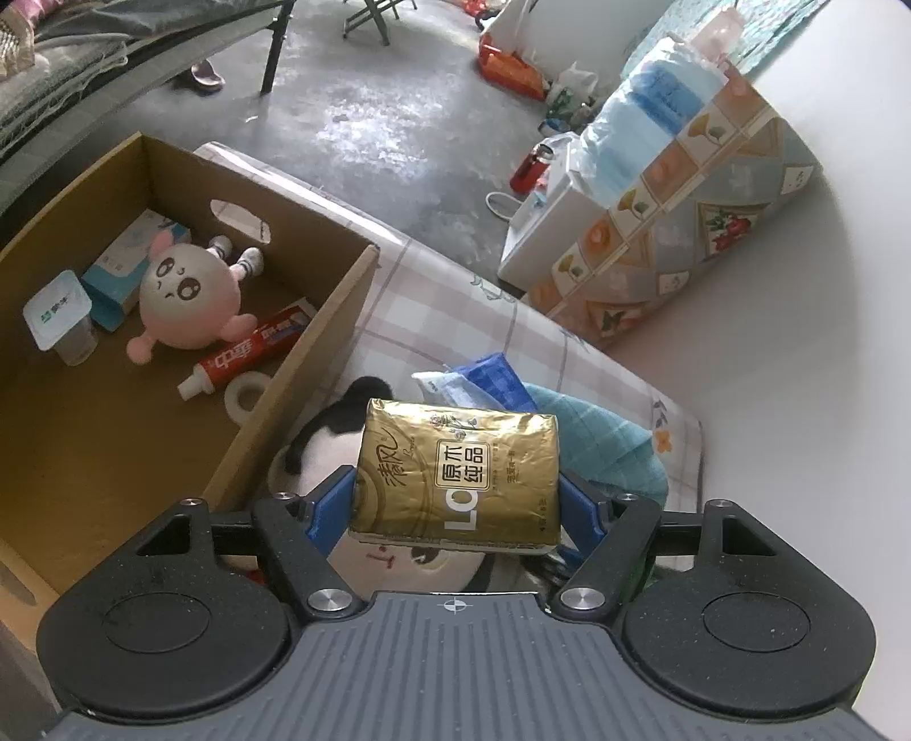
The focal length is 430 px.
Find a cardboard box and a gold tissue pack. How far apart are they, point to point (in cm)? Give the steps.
Cardboard box: pixel (102, 443), depth ≈ 25.2 cm
Gold tissue pack: pixel (456, 479), depth ≈ 11.7 cm
Offset in the image plane ≈ 28.5 cm
Depth offset = 25.2 - 11.7 = 13.5 cm
Total distance = sqrt(offset in the image plane^2 + depth offset^2) = sqrt(28.5^2 + 13.5^2) = 31.5 cm
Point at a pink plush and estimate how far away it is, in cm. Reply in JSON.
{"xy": [188, 292], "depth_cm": 27.3}
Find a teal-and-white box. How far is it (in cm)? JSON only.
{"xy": [112, 279], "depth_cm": 28.9}
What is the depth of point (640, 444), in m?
0.387
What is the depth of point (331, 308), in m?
0.269
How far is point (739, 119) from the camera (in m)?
0.408
